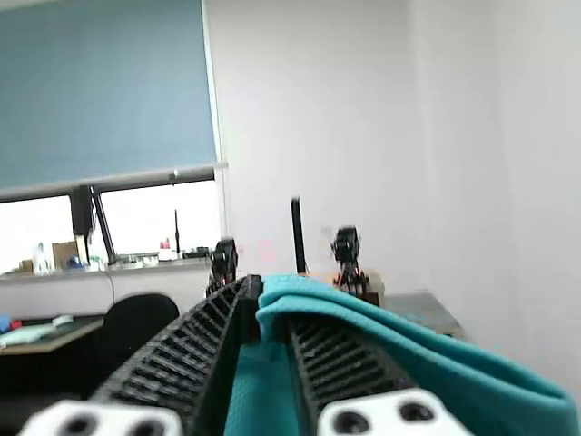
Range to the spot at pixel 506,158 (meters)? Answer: 1.58 m
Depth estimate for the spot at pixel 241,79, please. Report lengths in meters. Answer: 1.99 m
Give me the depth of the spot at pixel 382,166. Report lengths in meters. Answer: 1.88 m
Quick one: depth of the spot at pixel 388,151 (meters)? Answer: 1.87 m
